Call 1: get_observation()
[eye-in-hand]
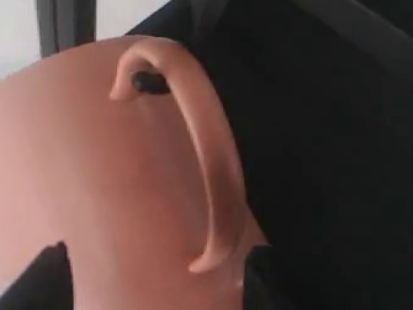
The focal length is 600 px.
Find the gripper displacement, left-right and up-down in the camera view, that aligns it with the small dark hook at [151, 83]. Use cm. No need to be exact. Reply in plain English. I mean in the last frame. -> The horizontal and vertical correction to target the small dark hook at [151, 83] is 0 cm to the left and 3 cm up.
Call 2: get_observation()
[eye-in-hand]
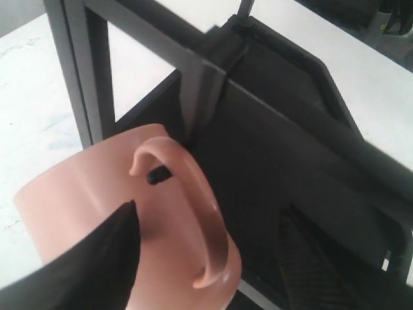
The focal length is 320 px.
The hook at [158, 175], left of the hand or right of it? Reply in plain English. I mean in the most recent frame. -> To center on the hook at [158, 175], the arm must translate left.
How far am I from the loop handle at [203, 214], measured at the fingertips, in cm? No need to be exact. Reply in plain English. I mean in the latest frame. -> The straight-line distance between the gripper tips and the loop handle at [203, 214] is 1 cm.
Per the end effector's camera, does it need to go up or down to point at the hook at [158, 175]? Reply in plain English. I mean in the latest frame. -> For the jaws to point directly at the hook at [158, 175], the camera frame direction is up.
